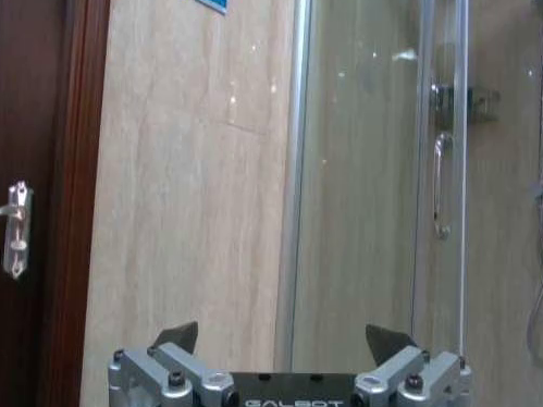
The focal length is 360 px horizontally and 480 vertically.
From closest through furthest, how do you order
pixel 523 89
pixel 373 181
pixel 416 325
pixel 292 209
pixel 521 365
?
pixel 416 325 → pixel 373 181 → pixel 292 209 → pixel 521 365 → pixel 523 89

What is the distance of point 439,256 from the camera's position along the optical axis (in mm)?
706

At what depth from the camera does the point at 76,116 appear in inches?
27.50

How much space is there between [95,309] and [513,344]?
1.376m

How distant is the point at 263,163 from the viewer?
0.988 m

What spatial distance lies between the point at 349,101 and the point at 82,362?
76.3 cm

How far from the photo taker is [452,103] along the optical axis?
2.390 feet

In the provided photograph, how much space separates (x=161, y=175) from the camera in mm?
813

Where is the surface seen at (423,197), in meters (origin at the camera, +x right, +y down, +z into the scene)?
(0.308, -0.009, 0.720)

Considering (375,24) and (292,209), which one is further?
(292,209)

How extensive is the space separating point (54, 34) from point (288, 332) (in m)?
0.782

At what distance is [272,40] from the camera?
101.9 cm

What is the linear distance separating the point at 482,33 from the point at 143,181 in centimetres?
145.3

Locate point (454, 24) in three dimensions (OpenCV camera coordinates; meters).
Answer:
(0.375, -0.276, 0.737)

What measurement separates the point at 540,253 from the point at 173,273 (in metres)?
1.250

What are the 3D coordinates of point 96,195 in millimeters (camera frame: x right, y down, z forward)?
(-367, -13, 731)

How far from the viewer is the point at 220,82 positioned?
91.2cm

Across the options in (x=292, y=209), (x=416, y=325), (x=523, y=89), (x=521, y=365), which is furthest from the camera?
(x=523, y=89)

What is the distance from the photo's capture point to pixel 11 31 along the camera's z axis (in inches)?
28.65

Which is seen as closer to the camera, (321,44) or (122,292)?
(122,292)

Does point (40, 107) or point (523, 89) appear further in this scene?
point (523, 89)

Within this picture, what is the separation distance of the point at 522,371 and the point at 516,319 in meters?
0.135

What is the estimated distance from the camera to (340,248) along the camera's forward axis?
892 mm
